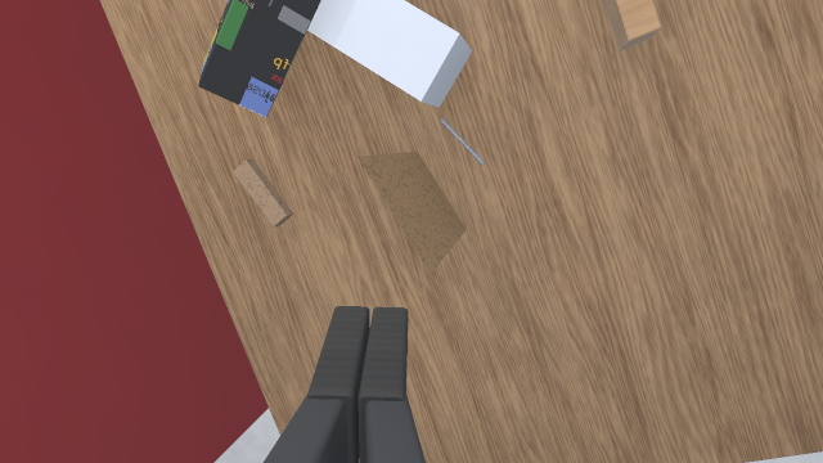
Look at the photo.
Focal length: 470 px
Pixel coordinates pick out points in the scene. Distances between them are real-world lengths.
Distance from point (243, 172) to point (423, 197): 17.8 centimetres
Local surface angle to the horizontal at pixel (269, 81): 39°
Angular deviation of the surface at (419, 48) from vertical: 90°
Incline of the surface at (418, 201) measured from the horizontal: 90°
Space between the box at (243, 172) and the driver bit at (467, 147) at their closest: 15.2 centimetres
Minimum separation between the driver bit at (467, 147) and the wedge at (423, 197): 3.0 centimetres
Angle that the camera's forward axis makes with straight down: 18°
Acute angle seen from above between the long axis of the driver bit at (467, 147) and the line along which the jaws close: 43°
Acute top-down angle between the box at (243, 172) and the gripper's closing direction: 50°
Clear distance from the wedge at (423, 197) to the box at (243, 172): 8.3 centimetres
